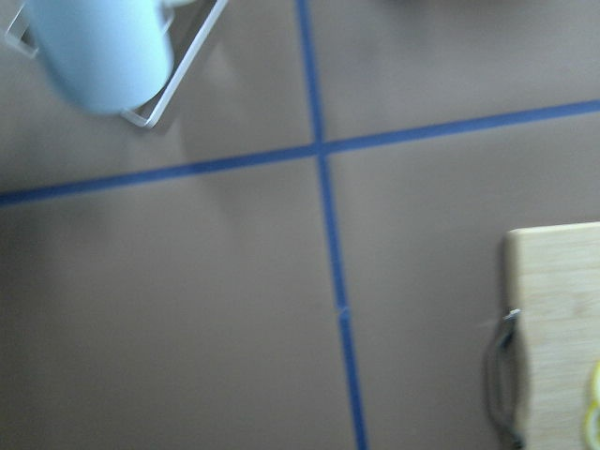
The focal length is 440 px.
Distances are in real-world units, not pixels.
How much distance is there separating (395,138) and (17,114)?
31.9 cm

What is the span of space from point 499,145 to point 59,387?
0.427m

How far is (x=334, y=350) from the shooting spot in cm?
37.2

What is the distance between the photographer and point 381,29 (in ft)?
1.193

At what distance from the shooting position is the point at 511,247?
14.22 inches

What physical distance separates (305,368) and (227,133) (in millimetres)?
210

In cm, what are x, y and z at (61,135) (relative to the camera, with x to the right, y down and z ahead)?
(-20.1, -7.8, 36.6)

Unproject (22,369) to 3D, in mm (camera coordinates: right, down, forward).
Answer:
(-239, 122, 373)

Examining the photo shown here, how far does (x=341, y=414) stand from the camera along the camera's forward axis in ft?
1.228

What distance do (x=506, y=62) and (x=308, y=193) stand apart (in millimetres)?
199

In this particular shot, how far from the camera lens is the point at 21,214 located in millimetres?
369

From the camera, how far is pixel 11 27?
1.174ft

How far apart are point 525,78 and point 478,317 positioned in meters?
0.205

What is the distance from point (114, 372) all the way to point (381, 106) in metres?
0.320

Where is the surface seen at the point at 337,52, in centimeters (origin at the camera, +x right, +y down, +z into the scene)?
(3.1, -14.7, 36.4)

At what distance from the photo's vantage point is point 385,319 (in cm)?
37.2

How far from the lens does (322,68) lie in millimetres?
365

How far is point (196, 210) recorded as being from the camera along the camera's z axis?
1.210ft
